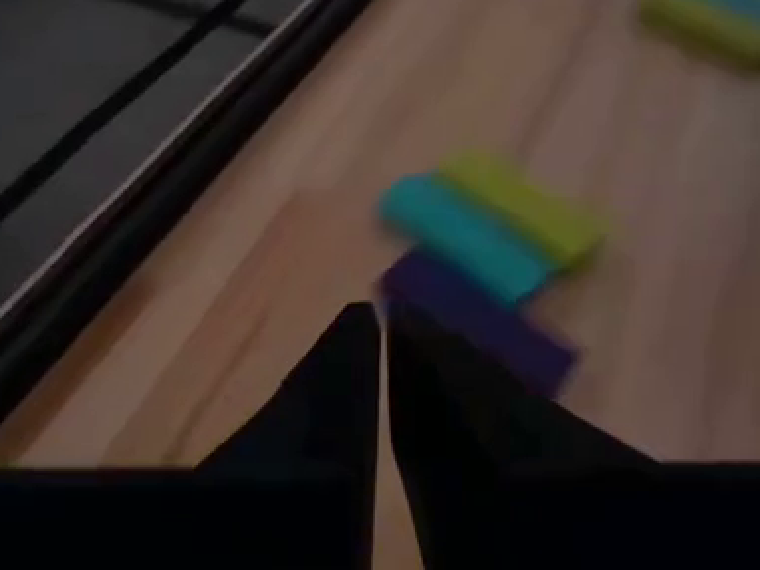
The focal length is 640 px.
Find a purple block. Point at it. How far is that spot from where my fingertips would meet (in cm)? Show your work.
Where the fingertips would meet: pixel (383, 330), depth ≈ 11.0 cm
Purple block: pixel (423, 281), depth ≈ 24.6 cm
Forward = object depth − fingertip depth = 24.6 − 11.0 = 13.6 cm
Right of the fingertips ≈ 2.8 cm
Down from the fingertips ≈ 0.5 cm
Total distance = √(forward² + right² + down²) = √(13.6² + 2.8² + 0.5²) = 13.9 cm
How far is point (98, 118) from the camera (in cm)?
169.6
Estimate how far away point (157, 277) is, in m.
0.276
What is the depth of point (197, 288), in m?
0.270
